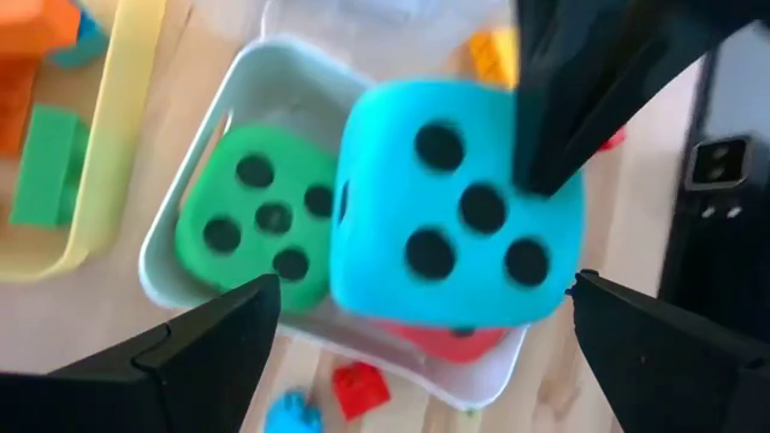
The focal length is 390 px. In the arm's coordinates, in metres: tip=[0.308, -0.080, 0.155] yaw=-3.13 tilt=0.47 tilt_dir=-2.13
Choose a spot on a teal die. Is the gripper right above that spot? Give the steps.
Teal die: at (451, 205)
Going straight down, the gripper lands at: (406, 281)
Offset right in the image ≈ 0.014 m
Offset up in the image ≈ 0.025 m
Image right, in the arm's axes = (cos(yaw), sin(yaw)) = (cos(-3.13), sin(-3.13)) = (-1.000, -0.012)
Image up, in the arm's axes = (-sin(yaw), cos(yaw)) = (0.012, -1.000)
Move = offset right * image right + offset up * image up = 0.014 * (-1.000, -0.012) + 0.025 * (0.012, -1.000) = (-0.014, -0.025) m
Goal = tip + move = (0.308, -0.080) + (-0.014, -0.025) = (0.294, -0.105) m
Distance to move = sqrt((-0.014)^2 + (-0.025)^2) = 0.029 m
Lined up (within 0.02 m)? 0.029 >= 0.02, so no
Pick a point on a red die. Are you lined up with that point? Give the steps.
Red die: at (439, 340)
Going straight down, the gripper lands at: (406, 281)
Offset right in the image ≈ 0.041 m
Offset up in the image ≈ -0.039 m
Image right, in the arm's axes = (cos(yaw), sin(yaw)) = (cos(-3.13), sin(-3.13)) = (-1.000, -0.012)
Image up, in the arm's axes = (-sin(yaw), cos(yaw)) = (0.012, -1.000)
Move = offset right * image right + offset up * image up = 0.041 * (-1.000, -0.012) + (-0.039) * (0.012, -1.000) = (-0.041, 0.039) m
Goal = tip + move = (0.308, -0.080) + (-0.041, 0.039) = (0.267, -0.041) m
Distance to move = sqrt((-0.041)^2 + 0.039^2) = 0.057 m
Lined up (within 0.02 m)? 0.057 >= 0.02, so no
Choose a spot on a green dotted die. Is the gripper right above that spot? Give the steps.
Green dotted die: at (259, 229)
Going straight down, the gripper lands at: (406, 281)
Offset right in the image ≈ -0.049 m
Offset up in the image ≈ 0.019 m
Image right, in the arm's axes = (cos(yaw), sin(yaw)) = (cos(-3.13), sin(-3.13)) = (-1.000, -0.012)
Image up, in the arm's axes = (-sin(yaw), cos(yaw)) = (0.012, -1.000)
Move = offset right * image right + offset up * image up = -0.049 * (-1.000, -0.012) + 0.019 * (0.012, -1.000) = (0.049, -0.018) m
Goal = tip + move = (0.308, -0.080) + (0.049, -0.018) = (0.357, -0.098) m
Distance to move = sqrt(0.049^2 + (-0.018)^2) = 0.052 m
Lined up (within 0.02 m)? 0.052 >= 0.02, so no
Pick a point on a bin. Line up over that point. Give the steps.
Bin: at (161, 260)
Going straight down, the gripper lands at: (406, 281)
Offset right in the image ≈ -0.093 m
Offset up in the image ≈ 0.004 m
Image right, in the arm's axes = (cos(yaw), sin(yaw)) = (cos(-3.13), sin(-3.13)) = (-1.000, -0.012)
Image up, in the arm's axes = (-sin(yaw), cos(yaw)) = (0.012, -1.000)
Move = offset right * image right + offset up * image up = -0.093 * (-1.000, -0.012) + 0.004 * (0.012, -1.000) = (0.093, -0.003) m
Goal = tip + move = (0.308, -0.080) + (0.093, -0.003) = (0.401, -0.083) m
Distance to move = sqrt(0.093^2 + (-0.003)^2) = 0.093 m
Lined up before the move (within 0.02 m)? 0.093 >= 0.02, so no
